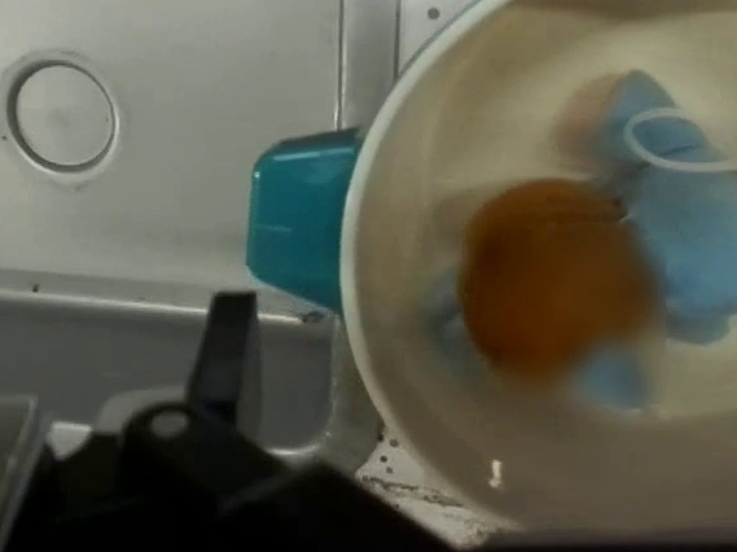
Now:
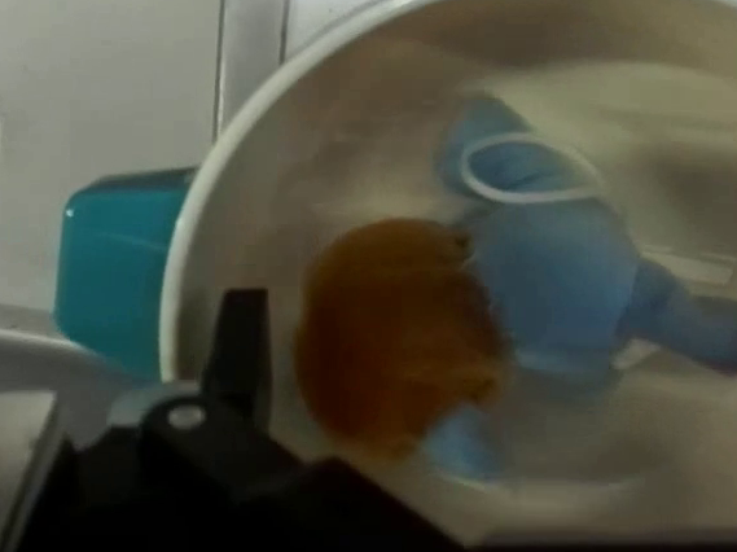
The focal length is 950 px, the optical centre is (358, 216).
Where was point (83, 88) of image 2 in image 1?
[195, 77]
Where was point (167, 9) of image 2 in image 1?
out of view
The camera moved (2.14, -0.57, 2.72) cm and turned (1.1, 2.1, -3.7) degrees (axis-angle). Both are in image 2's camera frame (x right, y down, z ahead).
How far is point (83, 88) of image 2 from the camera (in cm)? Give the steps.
Same point in image 1: (195, 77)
Lens distortion: small
With the camera's turn undone = (195, 77) rotated by (-1.1, -2.1, 3.7) degrees = (168, 83)
Parallax in x = 168 - 83 = 85 px
Pixels from centre = 168 - 358 = -190 px
Depth = (focal length * move right - pixels from centre * move ahead) / parallax = (950 * 2.14 - (-190) * 2.72) / 85 = (2033 - (-516.8)) / 85 = 2549.8 / 85 = 30.0 cm
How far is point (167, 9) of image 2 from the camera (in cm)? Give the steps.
Same point in image 1: out of view, so can't triangulate
Depth ~ 28.4 cm
